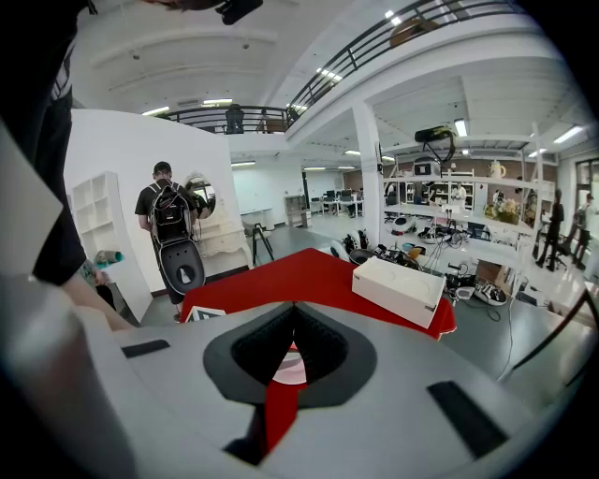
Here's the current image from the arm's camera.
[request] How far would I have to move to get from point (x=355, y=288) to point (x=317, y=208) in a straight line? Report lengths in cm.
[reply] 654.1 cm
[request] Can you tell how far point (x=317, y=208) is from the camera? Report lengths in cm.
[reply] 673.1 cm
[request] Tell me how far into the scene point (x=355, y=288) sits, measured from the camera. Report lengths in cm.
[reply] 41.5 cm
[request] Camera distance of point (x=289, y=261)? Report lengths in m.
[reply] 0.713 m
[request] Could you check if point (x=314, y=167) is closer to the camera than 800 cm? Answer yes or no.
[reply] Yes
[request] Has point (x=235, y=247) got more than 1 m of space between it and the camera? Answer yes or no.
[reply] Yes
